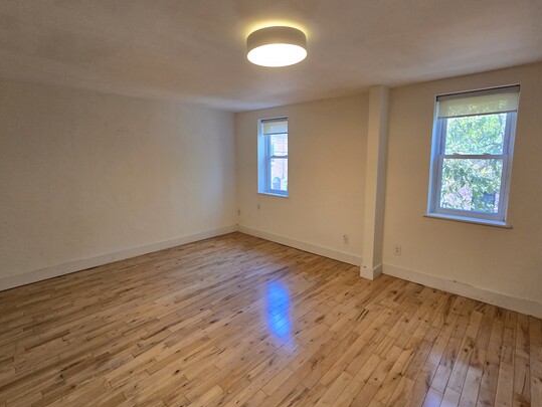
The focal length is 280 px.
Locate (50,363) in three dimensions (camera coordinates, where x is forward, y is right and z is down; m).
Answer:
(2.09, -1.59, 1.15)

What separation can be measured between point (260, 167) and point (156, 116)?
1.83 metres

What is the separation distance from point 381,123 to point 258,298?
236 cm

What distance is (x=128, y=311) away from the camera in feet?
9.03

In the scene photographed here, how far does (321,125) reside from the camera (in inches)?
153

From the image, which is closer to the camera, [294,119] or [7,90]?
[7,90]

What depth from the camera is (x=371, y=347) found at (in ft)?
7.21

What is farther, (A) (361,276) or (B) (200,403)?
(A) (361,276)

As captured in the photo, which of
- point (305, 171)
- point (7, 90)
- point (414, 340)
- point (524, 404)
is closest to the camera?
point (524, 404)

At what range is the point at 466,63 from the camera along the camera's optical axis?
230 centimetres

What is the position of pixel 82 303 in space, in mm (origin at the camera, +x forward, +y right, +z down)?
(2882, -1885, 1007)

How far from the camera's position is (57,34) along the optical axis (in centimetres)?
183

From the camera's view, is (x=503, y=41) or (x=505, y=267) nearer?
(x=503, y=41)

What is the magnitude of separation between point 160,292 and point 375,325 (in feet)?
7.25

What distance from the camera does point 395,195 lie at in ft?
10.9

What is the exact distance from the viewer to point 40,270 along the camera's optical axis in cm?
336

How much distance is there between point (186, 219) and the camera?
4692 mm

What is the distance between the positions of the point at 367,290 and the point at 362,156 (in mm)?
1618

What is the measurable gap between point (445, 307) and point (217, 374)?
2.23 m

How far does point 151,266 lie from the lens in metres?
3.78

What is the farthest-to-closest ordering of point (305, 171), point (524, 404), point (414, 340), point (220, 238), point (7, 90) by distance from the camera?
point (220, 238)
point (305, 171)
point (7, 90)
point (414, 340)
point (524, 404)

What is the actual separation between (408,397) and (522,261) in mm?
1797

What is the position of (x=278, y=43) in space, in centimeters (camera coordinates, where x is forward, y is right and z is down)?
(164, 4, -95)
